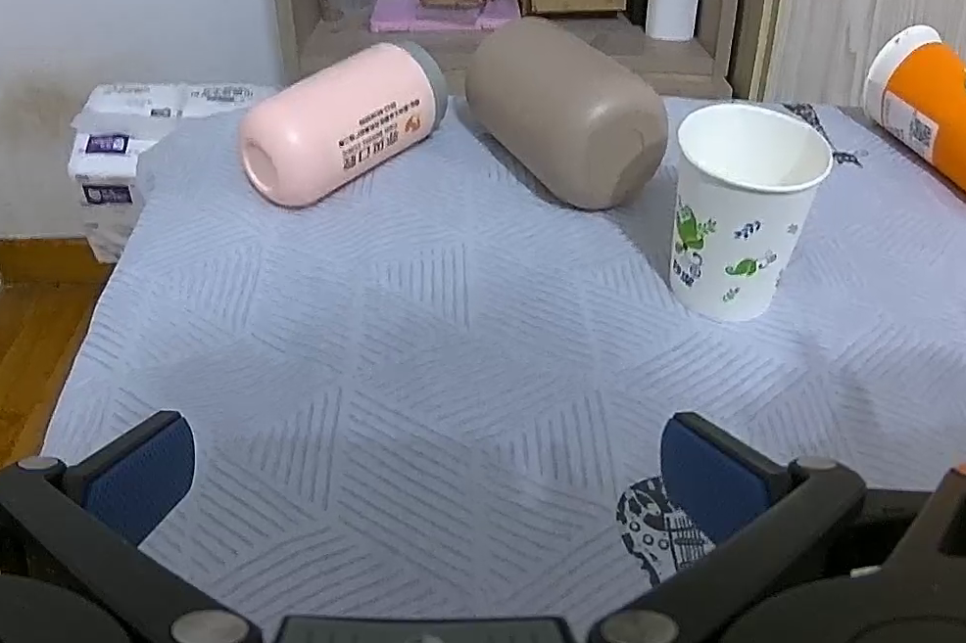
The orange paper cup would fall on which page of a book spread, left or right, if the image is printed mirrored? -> left
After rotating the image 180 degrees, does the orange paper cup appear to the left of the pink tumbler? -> yes
